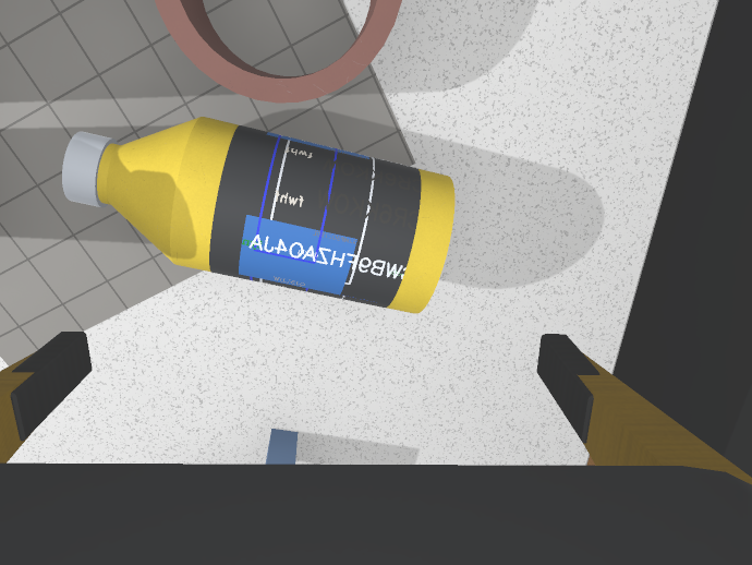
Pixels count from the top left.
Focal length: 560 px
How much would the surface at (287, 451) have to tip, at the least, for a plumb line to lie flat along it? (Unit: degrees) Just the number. 0
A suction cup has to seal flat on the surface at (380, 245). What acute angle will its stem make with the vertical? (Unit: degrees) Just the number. 6
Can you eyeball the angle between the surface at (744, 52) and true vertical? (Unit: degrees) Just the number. 0
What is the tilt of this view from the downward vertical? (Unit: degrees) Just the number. 21
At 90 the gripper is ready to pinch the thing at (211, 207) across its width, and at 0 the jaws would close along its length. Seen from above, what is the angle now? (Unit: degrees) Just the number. 13
